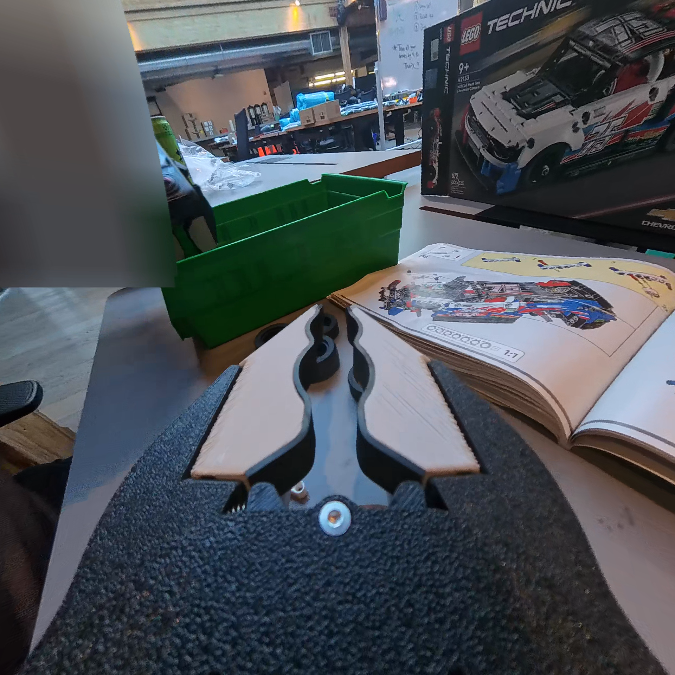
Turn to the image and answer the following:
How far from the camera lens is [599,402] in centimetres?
16.8

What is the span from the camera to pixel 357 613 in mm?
41

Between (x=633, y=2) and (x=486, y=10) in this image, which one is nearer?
(x=633, y=2)

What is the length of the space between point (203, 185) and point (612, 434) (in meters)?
0.777

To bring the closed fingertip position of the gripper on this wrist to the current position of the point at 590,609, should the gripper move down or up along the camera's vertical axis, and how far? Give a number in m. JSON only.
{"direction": "down", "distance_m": 0.057}

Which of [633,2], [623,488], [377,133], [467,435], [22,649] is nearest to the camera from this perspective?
[467,435]

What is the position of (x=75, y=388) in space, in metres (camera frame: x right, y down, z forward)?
(-1.362, 0.266, 1.472)

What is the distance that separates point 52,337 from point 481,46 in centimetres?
279.7

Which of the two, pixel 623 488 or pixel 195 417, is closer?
pixel 195 417

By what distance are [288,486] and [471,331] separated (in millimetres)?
197

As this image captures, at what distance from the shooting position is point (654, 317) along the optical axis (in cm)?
20.6

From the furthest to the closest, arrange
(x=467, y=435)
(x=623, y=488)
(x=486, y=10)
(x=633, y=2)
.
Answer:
1. (x=486, y=10)
2. (x=633, y=2)
3. (x=623, y=488)
4. (x=467, y=435)

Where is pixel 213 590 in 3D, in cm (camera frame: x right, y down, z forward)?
(-1.9, 3.8, 4.3)

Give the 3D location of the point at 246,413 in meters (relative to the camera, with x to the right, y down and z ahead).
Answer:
(-0.025, 0.021, 0.077)

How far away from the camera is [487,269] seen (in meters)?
0.313

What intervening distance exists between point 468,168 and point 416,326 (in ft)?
1.458

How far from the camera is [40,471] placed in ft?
1.175

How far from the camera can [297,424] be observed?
0.243 feet

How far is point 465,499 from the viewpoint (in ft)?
0.192

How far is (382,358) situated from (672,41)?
46.7 centimetres

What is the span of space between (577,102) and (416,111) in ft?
17.240

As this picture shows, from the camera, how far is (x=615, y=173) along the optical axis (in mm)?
352

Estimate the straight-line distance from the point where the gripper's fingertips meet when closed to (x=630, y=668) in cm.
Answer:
13.5

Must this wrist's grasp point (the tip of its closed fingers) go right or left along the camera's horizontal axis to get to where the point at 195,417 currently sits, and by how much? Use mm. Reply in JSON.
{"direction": "left", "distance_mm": 38}

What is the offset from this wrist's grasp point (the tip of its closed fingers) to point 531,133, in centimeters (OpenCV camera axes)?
(28.5, -28.6, 26.3)

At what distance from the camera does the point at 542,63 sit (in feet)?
1.219

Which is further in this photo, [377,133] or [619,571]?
[377,133]
